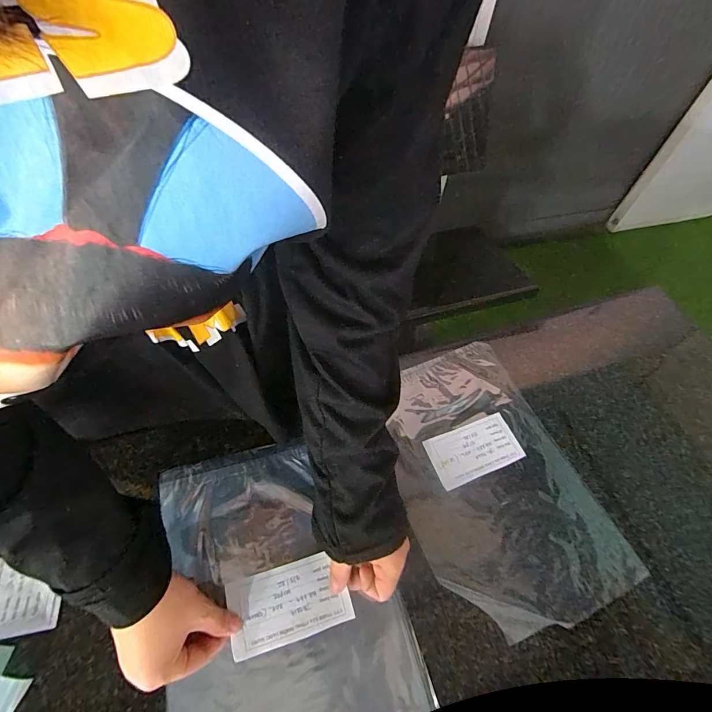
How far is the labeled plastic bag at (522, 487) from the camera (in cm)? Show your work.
Endpoints: (402, 371), (579, 623)
Actual size ≈ 33.8 cm
Apparent size = sqrt((579 - 402)^2 + (623 - 371)^2) = 308 px
Focal length ≈ 380 px
Depth = focal length * actual size / apparent size = 380 * 33.8 / 308 = 41.7 cm
